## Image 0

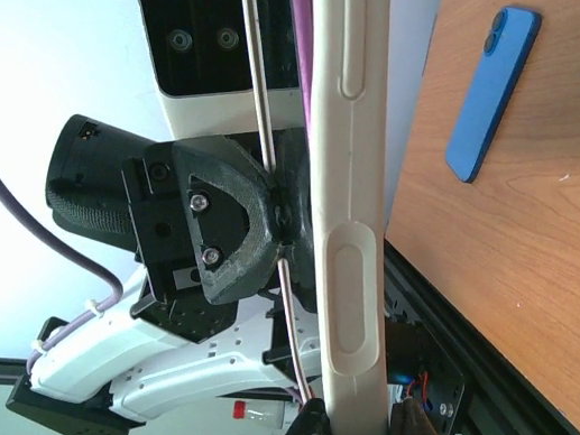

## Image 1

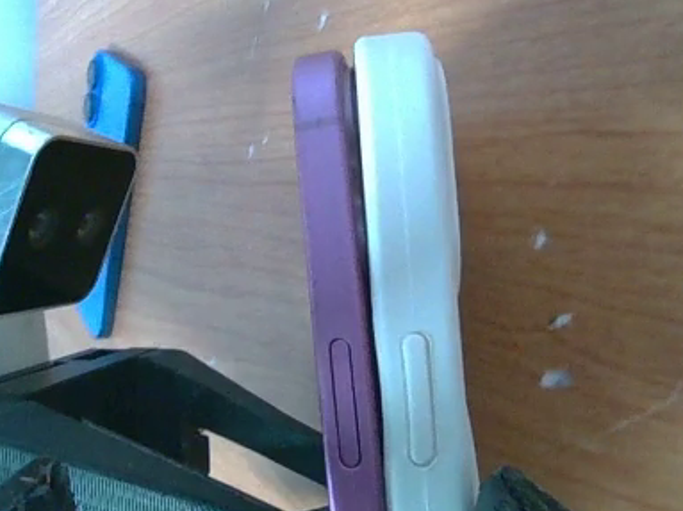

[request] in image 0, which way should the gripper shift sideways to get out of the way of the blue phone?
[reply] left
